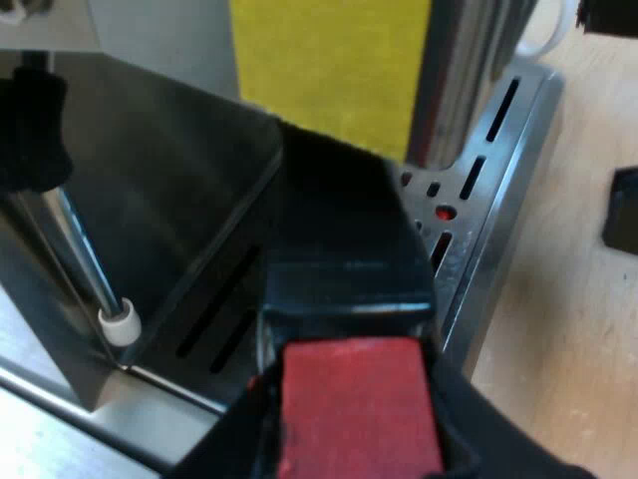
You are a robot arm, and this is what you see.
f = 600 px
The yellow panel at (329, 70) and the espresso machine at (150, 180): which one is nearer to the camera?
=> The yellow panel
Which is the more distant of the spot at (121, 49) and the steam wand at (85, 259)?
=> The steam wand at (85, 259)
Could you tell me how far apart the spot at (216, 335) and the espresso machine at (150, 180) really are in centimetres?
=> 7.1 cm
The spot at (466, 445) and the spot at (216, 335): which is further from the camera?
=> The spot at (216, 335)
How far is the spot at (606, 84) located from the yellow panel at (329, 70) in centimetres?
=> 47.8 cm
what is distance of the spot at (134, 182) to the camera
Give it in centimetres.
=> 21.0 cm
